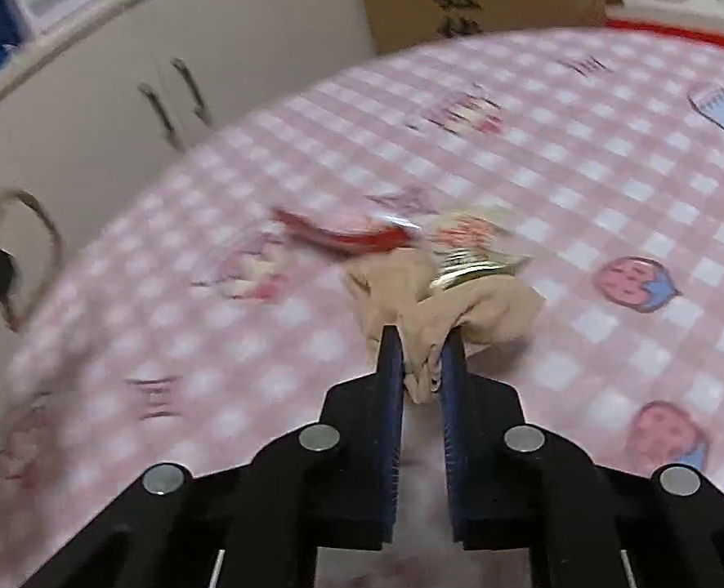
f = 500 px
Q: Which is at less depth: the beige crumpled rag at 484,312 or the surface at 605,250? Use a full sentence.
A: Of the beige crumpled rag at 484,312 and the surface at 605,250, the camera is closer to the beige crumpled rag at 484,312.
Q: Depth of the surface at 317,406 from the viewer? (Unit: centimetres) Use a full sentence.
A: The surface at 317,406 has a depth from the camera of 18.2 cm.
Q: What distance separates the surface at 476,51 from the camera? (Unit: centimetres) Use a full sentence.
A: The surface at 476,51 sits 31.5 cm from the camera.
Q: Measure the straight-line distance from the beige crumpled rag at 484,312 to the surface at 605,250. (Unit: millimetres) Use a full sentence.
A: The beige crumpled rag at 484,312 and the surface at 605,250 sit about 82 mm from each other.
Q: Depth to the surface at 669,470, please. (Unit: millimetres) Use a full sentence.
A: The z-distance from the camera to the surface at 669,470 is 67 mm.
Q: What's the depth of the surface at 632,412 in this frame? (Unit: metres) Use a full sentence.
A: The surface at 632,412 lies at roughly 0.145 m from the camera.
